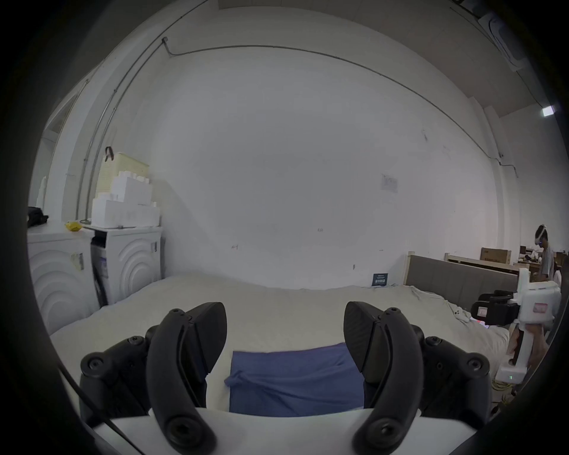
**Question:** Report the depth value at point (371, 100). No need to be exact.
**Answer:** Point (371, 100) sits 1.4 metres from the camera.

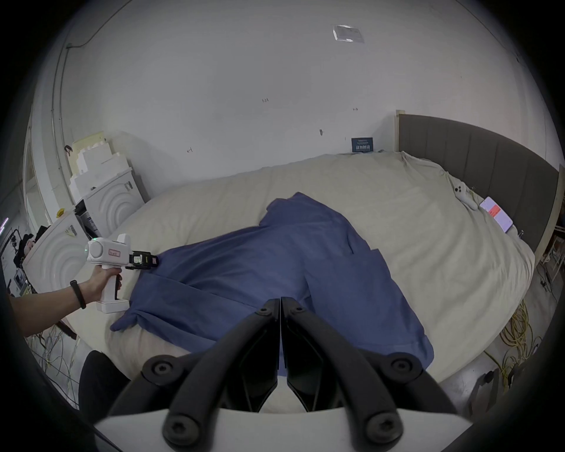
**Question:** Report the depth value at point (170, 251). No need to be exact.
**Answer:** Point (170, 251) sits 0.5 metres from the camera.

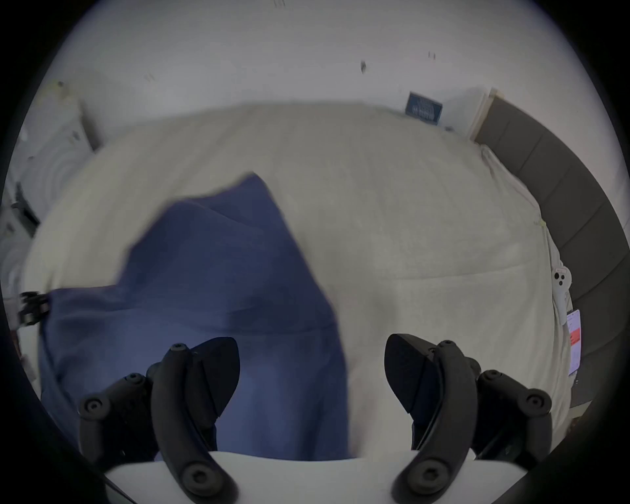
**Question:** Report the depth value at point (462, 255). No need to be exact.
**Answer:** Point (462, 255) sits 0.2 metres from the camera.

